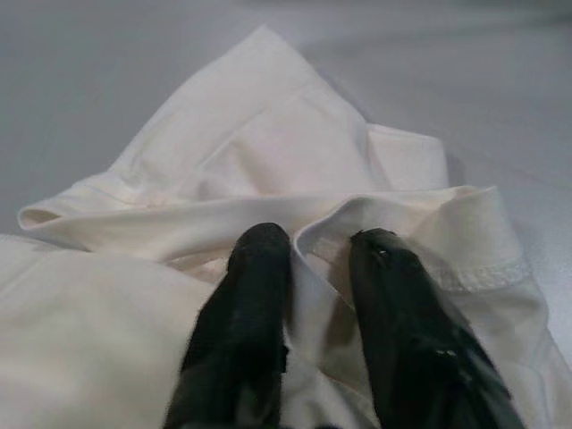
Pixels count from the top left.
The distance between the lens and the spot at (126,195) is 5.4 inches.
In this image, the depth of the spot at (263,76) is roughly 6.4 inches.
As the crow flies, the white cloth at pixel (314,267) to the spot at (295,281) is 0.4 inches.
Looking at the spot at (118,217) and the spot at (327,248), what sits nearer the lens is the spot at (327,248).
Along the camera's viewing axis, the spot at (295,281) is 3.4 inches out.
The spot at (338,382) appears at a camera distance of 3.5 inches.
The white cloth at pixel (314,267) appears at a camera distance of 3.7 inches.
